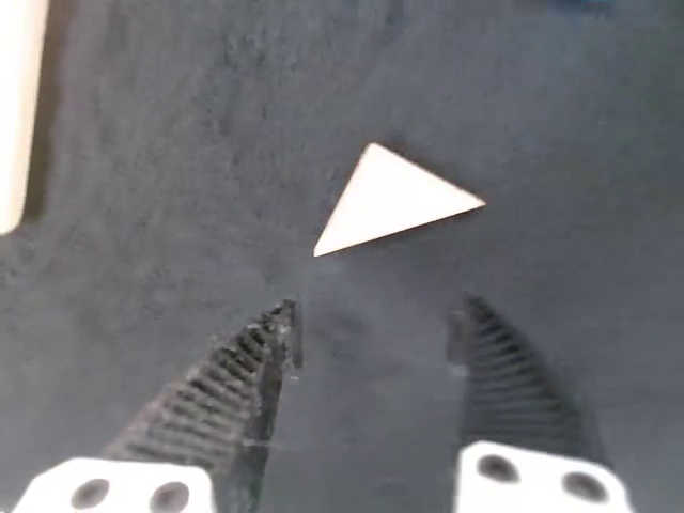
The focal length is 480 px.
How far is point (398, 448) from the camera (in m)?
0.178
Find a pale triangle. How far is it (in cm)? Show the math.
Position in the image: (392, 206)
Edges: (373, 143), (400, 231)
Apparent size = sqrt((400 - 373)^2 + (231 - 143)^2) = 92 px
Physical size: about 2.7 cm
Distance from the camera = focal length * physical size / apparent size = 480 * 2.7 / 92 = 14.1 cm
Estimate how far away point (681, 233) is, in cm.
15.0
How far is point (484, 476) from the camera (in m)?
0.074
